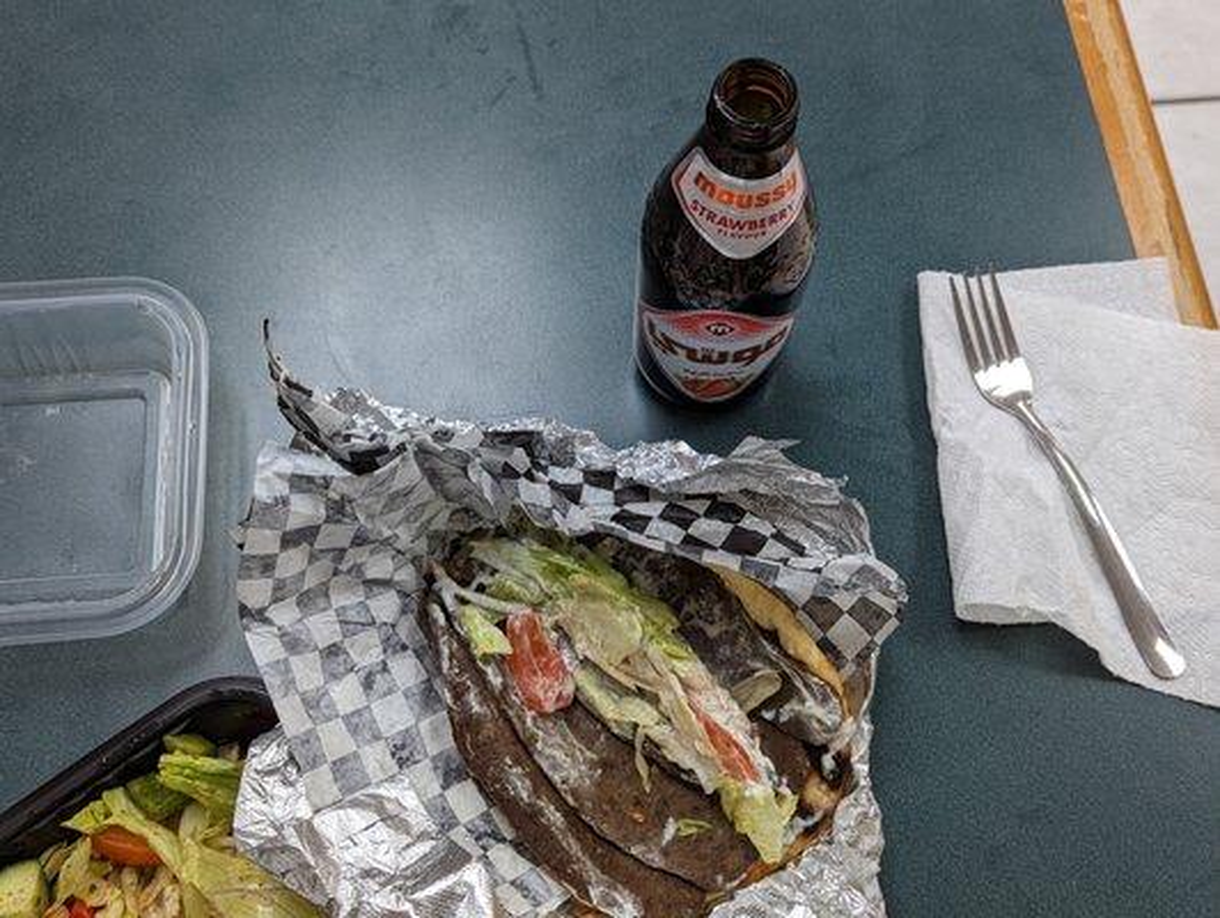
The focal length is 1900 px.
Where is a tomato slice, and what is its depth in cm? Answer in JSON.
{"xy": [537, 664], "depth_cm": 71.8}
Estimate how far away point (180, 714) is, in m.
0.708
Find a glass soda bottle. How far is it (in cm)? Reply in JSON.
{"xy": [728, 242], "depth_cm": 69.3}
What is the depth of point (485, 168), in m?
0.852
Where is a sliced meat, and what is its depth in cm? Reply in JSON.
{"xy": [624, 792], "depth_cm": 70.6}
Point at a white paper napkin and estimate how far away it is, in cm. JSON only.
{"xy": [1117, 448], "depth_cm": 79.9}
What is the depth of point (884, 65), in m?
0.882
